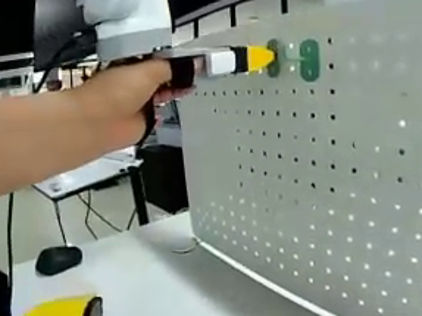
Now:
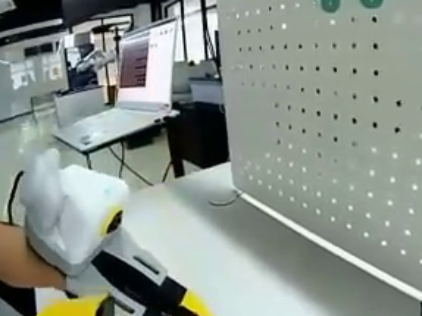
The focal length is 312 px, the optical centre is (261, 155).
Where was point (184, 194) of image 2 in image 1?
[148, 242]
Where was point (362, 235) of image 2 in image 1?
[311, 279]
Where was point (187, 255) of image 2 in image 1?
[149, 297]
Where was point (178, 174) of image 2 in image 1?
[142, 221]
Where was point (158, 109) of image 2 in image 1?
[123, 158]
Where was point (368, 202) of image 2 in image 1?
[314, 249]
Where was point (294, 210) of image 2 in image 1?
[249, 257]
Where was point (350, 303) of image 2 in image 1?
out of view
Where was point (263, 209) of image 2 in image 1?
[221, 257]
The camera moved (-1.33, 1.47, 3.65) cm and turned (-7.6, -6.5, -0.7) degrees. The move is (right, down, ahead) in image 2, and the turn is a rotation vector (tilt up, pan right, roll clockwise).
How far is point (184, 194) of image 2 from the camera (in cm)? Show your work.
Same point in image 1: (148, 242)
Lens distortion: too large to triangulate
Depth by eye ≈ 57.9 cm
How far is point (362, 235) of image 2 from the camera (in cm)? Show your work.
Same point in image 1: (311, 279)
Lens distortion: too large to triangulate
Depth by eye ≈ 34.2 cm
